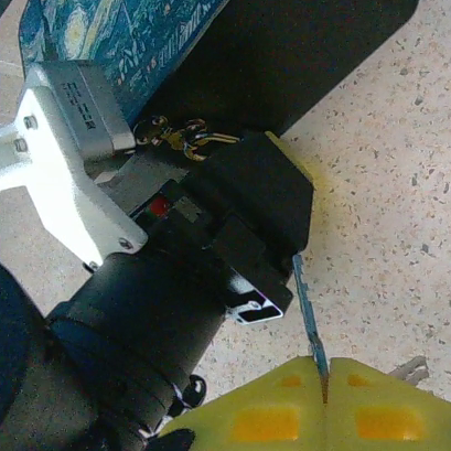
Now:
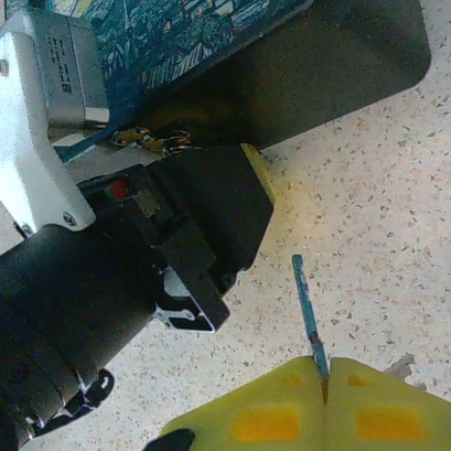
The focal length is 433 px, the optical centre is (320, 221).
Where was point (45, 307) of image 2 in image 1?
moved
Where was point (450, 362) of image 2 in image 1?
hidden
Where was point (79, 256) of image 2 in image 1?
moved
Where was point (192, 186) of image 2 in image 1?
moved
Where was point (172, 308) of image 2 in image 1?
moved
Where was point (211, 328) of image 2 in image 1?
moved
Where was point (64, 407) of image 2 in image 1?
moved
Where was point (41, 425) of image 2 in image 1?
moved
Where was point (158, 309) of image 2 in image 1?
moved
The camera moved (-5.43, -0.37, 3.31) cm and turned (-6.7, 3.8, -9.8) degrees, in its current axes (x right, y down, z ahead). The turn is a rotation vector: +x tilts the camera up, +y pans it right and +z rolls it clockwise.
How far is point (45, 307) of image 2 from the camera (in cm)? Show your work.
Match in image 1: it moved, so can't triangulate
Depth: about 13.8 cm
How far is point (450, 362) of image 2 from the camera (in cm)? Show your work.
Match in image 1: hidden, so can't triangulate
Depth: about 18.6 cm
